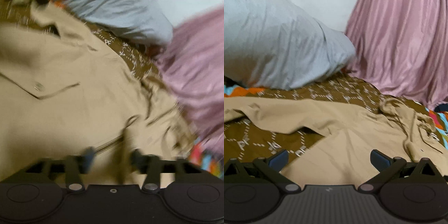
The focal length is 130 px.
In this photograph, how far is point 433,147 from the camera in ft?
1.288

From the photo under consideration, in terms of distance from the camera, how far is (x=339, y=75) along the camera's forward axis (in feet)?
3.015

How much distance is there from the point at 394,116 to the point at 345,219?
1.553ft

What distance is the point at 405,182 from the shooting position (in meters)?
0.057

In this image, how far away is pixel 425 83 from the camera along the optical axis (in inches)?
37.91

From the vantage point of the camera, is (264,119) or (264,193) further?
(264,119)

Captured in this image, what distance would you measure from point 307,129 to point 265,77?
309 millimetres

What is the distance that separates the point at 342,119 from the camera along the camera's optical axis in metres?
0.389

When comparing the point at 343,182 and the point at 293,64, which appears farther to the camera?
the point at 293,64

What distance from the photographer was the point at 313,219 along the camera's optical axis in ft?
0.116

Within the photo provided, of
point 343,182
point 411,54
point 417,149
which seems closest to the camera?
point 343,182

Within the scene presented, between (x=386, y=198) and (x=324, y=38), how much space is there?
2.423ft

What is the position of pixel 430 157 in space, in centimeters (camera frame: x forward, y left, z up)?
(32.9, -32.4, -14.7)

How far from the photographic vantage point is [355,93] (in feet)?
2.061

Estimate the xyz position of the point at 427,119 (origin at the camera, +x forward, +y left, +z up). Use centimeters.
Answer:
(51.0, -44.9, -2.7)

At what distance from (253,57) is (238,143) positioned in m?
0.323

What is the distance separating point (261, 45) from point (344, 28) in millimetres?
990

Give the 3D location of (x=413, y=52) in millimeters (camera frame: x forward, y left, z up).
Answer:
(802, -614, 484)

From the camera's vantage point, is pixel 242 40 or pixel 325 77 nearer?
pixel 242 40

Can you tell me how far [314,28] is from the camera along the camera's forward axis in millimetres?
574

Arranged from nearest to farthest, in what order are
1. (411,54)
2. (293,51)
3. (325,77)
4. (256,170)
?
(256,170)
(293,51)
(325,77)
(411,54)

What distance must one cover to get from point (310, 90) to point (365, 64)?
716mm

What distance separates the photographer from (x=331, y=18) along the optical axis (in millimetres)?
1070
